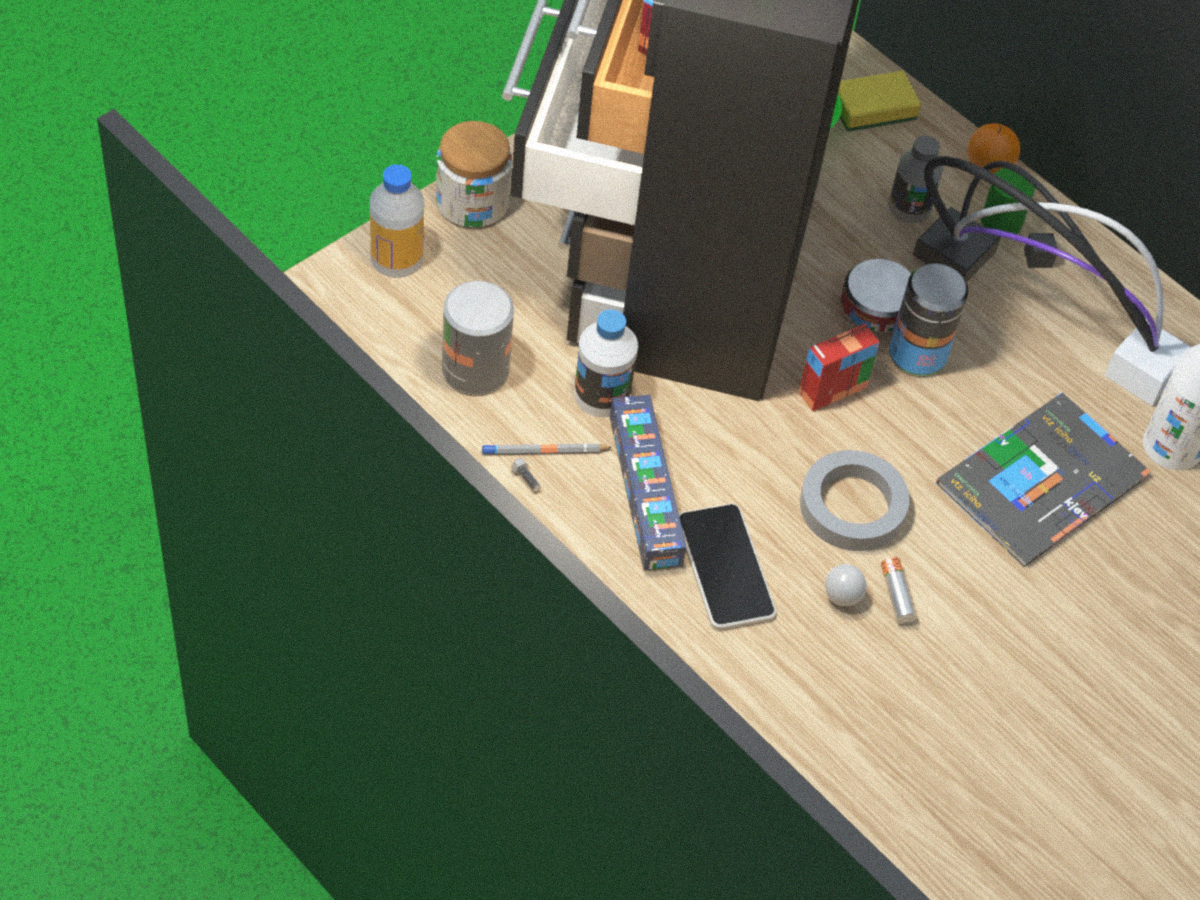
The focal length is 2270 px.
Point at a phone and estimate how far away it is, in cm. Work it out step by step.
Location: (726, 567)
Endpoints: (695, 576), (756, 556)
Apparent span = sqrt((756 - 695)**2 + (576 - 556)**2) = 64 px
Physical span ~ 6.8 cm
Depth = focal length * physical span / apparent span = 2270 * 6.8 / 64 = 241.2 cm
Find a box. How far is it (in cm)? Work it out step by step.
Location: (838, 367)
Endpoints: (800, 384), (876, 350)
Apparent span = sqrt((876 - 800)**2 + (384 - 350)**2) = 83 px
Physical span ~ 8.9 cm
Depth = focal length * physical span / apparent span = 2270 * 8.9 / 83 = 243.4 cm
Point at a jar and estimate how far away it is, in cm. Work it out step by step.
Location: (473, 174)
Endpoints: (472, 226), (475, 121)
Apparent span = sqrt((475 - 472)**2 + (226 - 121)**2) = 105 px
Physical span ~ 11.8 cm
Depth = focal length * physical span / apparent span = 2270 * 11.8 / 105 = 255.1 cm
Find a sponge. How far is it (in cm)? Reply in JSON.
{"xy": [877, 101], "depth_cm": 271.8}
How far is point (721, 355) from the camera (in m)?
2.43
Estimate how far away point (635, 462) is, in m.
2.37
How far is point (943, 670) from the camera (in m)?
2.29
